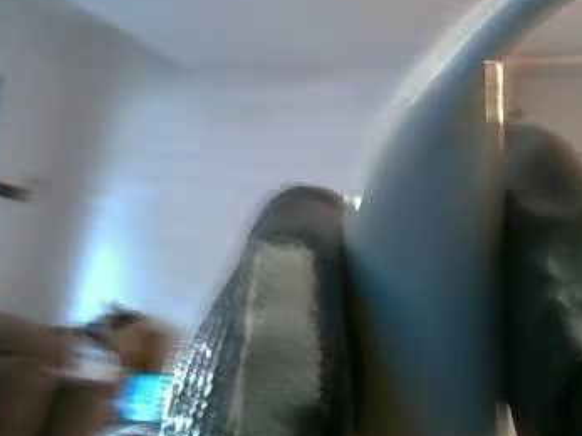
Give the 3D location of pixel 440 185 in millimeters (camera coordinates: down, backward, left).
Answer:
(-4, -71, -16)

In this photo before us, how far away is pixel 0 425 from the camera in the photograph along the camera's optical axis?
86.9 cm

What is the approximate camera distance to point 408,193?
0.071 meters

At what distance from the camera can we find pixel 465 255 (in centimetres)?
7.2

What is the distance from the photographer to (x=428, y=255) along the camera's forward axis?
0.072 m

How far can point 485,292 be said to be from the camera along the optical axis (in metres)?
0.074

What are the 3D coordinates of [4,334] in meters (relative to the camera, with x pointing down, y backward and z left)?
(0.154, -0.929, 0.380)

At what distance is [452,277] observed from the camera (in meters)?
0.073

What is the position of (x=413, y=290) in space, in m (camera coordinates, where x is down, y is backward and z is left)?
(0.008, -0.073, -0.013)

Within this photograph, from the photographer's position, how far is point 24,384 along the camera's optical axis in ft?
2.893

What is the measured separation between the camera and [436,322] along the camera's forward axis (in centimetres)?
7.4

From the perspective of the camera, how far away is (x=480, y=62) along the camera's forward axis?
0.072m
